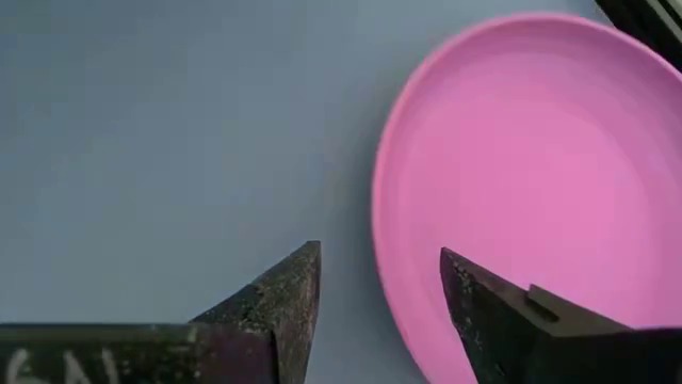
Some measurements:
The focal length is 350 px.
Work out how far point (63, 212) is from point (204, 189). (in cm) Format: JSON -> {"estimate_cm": 5.1}
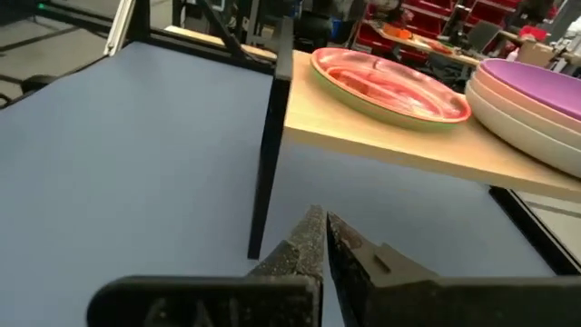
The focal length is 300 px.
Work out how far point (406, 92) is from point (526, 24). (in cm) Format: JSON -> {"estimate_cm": 425.5}
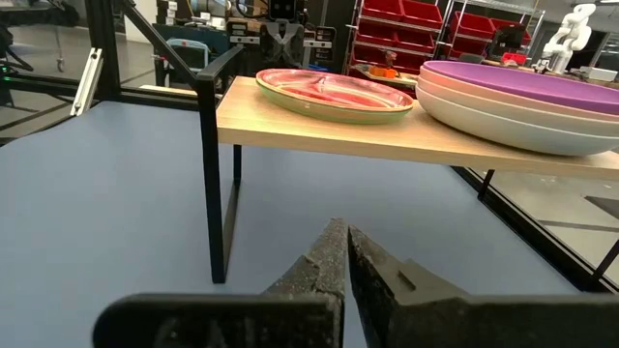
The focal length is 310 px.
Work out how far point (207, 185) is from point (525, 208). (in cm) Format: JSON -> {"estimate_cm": 46.5}
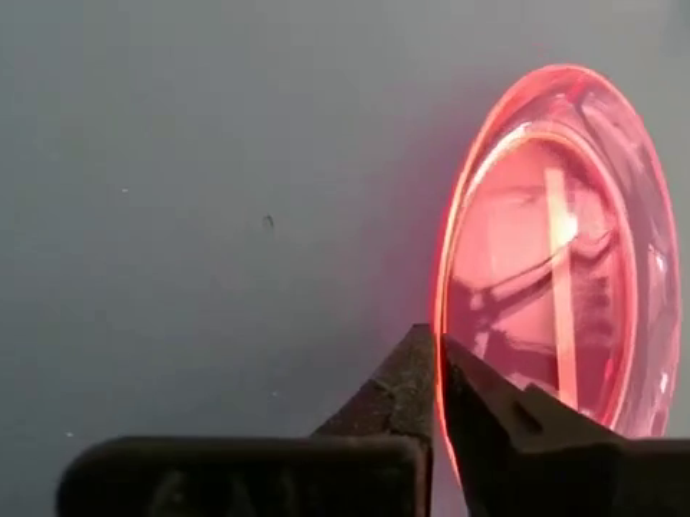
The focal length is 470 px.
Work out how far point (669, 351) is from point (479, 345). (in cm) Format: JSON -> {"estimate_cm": 11.1}
